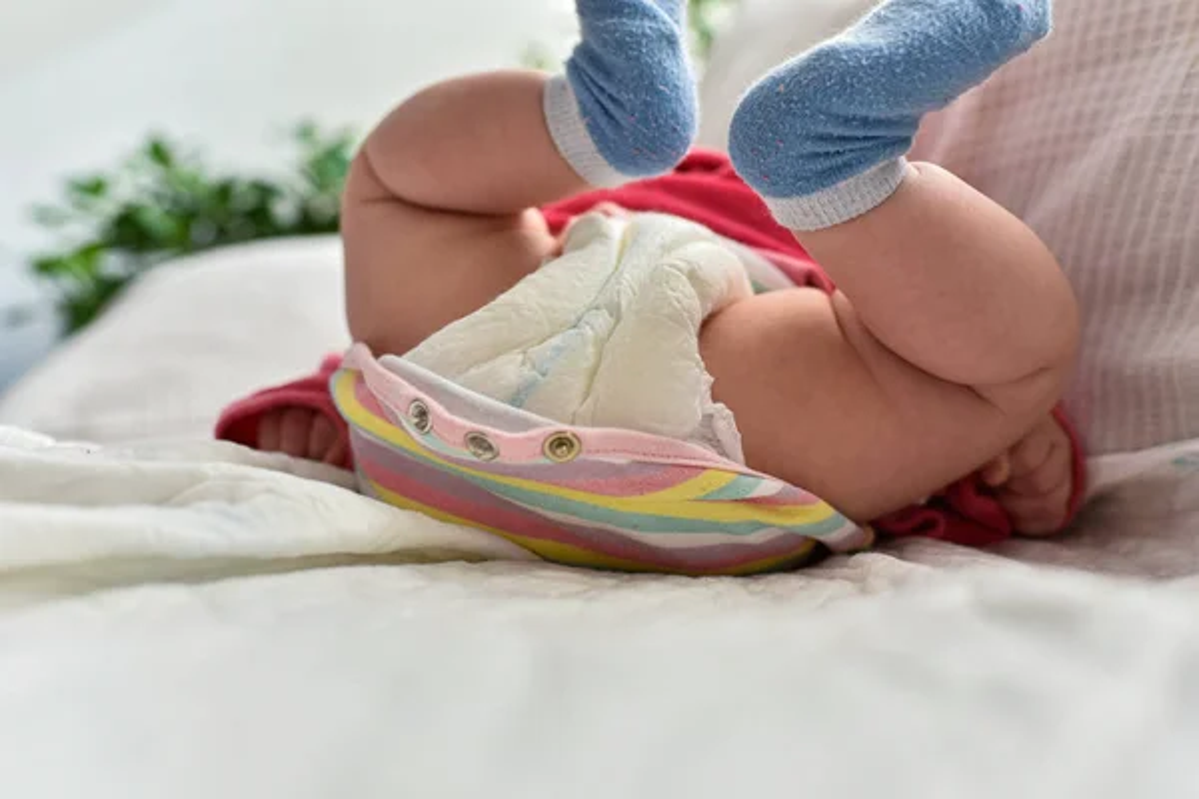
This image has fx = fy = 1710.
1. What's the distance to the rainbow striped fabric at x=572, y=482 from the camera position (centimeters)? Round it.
Maybe 66 cm.
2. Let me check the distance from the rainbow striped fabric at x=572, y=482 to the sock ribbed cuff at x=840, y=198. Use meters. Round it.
Somewhere around 0.15 m.
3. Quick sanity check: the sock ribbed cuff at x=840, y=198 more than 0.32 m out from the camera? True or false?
true
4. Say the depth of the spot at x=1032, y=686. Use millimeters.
It's 521 mm away.
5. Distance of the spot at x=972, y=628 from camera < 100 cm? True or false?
true
